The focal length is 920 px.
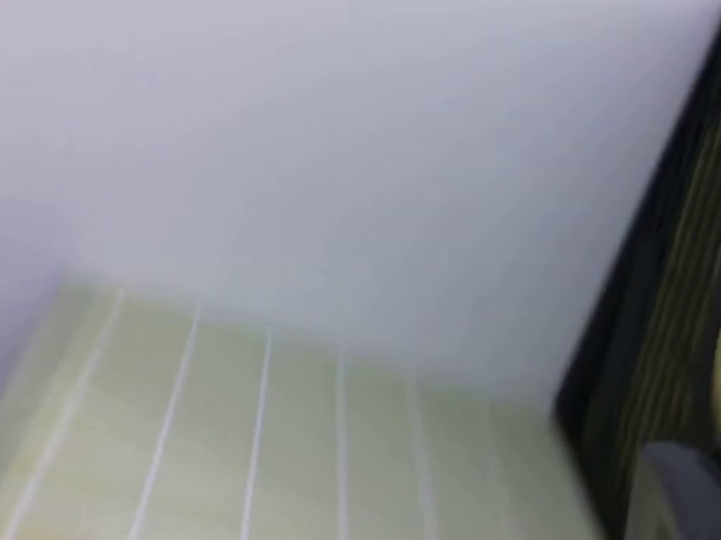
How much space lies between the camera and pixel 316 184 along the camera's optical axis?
0.589 m

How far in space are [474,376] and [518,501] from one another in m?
0.131

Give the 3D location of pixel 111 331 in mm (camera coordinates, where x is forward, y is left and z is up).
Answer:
(552, 149, -37)

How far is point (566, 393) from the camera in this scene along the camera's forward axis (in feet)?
2.087

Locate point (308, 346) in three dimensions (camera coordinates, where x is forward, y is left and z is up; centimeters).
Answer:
(61.9, 3.5, -5.2)

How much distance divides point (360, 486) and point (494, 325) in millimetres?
186

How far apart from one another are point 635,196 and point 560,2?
0.449ft

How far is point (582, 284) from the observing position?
2.059ft

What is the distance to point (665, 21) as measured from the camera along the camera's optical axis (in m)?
0.558

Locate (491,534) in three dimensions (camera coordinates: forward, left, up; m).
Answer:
(0.495, -0.070, -0.142)

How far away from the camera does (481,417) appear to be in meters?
0.609

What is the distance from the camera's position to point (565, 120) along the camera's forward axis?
0.581 metres

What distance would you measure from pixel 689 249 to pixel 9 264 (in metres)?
0.417

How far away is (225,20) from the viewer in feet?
1.781

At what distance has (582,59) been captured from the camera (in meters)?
0.565

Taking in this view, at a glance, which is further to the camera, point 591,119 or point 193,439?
point 591,119

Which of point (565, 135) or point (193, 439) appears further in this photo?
point (565, 135)

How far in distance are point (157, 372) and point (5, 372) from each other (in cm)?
15.7

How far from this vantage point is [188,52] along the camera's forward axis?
54.9 cm

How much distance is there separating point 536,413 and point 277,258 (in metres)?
0.210
